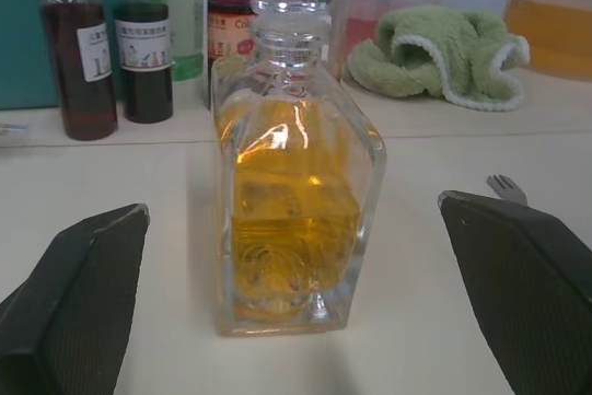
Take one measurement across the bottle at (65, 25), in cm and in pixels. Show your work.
True size ≈ 3.6 cm
Opposite edges: (44, 29), (104, 19)
Size in the image = sqrt((104 - 44)^2 + (29 - 19)^2) = 61 px
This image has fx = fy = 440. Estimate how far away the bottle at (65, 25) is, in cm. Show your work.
Distance from the camera = focal length * true size / size in the image = 440 * 3.6 / 61 = 26.0 cm
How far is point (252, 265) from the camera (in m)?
0.15
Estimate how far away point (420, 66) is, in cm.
38.0
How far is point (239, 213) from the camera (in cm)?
14.4
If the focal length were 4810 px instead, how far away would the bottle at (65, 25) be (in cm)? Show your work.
Distance from the camera = focal length * true size / size in the image = 4810 * 3.6 / 61 = 283.9 cm
